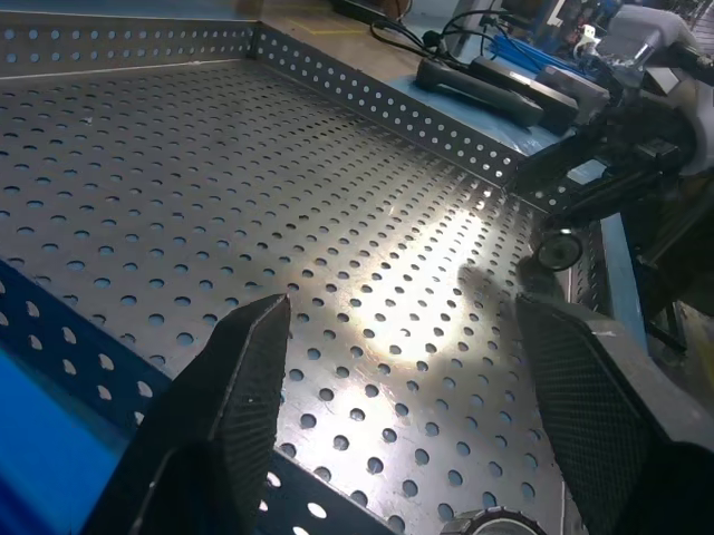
How far away from the viewer does the point at (386, 50) sit?
[A] 168 cm [B] 77 cm [C] 365 cm [D] 791 cm
B
How far does the camera sit from the point at (162, 39)?
[A] 8 cm [B] 37 cm [C] 22 cm [D] 13 cm
B
Need the farther of the point at (523, 309) and the point at (379, 290) from the camera.
[A] the point at (523, 309) [B] the point at (379, 290)
B
From this vantage point, how far off is the point at (71, 313)?
[A] 26 cm [B] 13 cm
B
